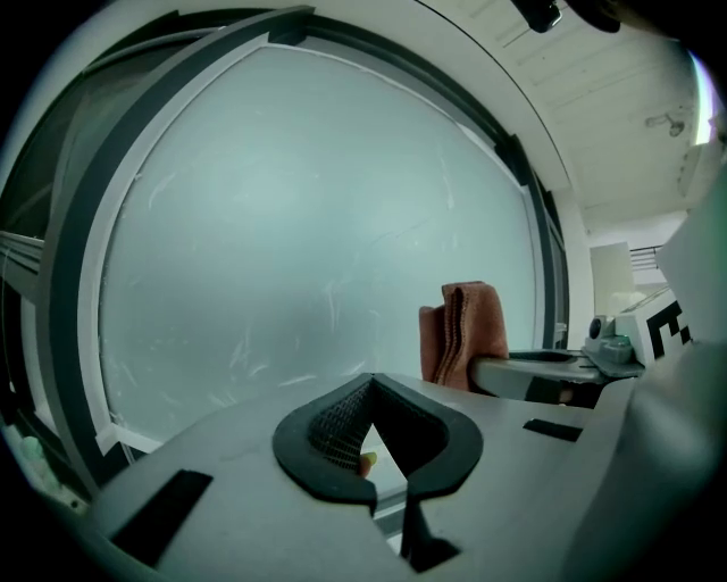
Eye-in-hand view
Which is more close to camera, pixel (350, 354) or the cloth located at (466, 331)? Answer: The cloth located at (466, 331) is the nearer one.
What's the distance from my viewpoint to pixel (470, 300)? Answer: I'd say 127mm.
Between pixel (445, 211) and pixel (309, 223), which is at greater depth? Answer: Pixel (445, 211) is further away.
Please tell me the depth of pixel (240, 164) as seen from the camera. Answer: That's 239mm.
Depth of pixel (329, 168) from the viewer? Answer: The depth is 311mm.
